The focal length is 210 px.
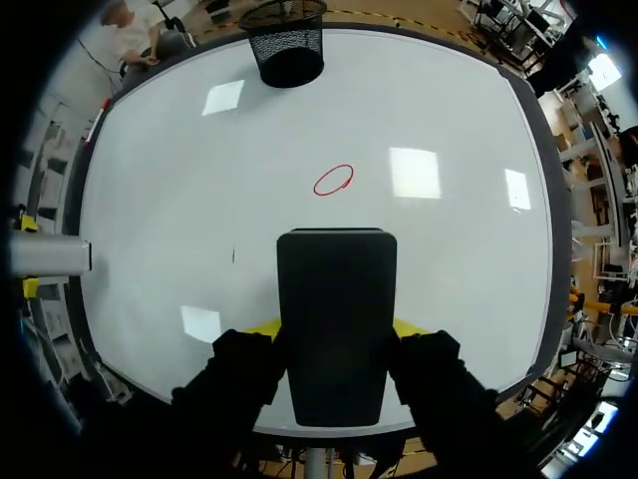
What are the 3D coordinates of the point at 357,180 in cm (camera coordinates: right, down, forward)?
(2.4, -5.8, 19.4)

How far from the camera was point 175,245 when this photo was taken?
0.619 feet

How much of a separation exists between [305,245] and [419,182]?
164 millimetres

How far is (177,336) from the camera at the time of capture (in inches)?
7.25

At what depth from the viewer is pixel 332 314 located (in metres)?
0.081

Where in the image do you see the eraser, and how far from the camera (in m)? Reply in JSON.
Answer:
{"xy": [336, 319], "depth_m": 0.081}

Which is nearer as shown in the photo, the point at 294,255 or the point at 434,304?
the point at 294,255

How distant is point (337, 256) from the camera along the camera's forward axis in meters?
0.080

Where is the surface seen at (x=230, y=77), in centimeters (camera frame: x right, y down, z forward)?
(-14.0, -22.5, 19.8)

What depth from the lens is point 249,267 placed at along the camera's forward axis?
0.622ft

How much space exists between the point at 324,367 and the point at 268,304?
0.121 meters

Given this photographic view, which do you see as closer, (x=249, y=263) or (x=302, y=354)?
(x=302, y=354)

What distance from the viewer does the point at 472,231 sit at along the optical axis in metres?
0.194

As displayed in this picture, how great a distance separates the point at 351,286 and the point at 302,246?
0.024 metres

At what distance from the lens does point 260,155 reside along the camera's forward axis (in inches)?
7.63

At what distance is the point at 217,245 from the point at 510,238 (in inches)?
13.47

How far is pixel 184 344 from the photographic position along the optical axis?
184 mm
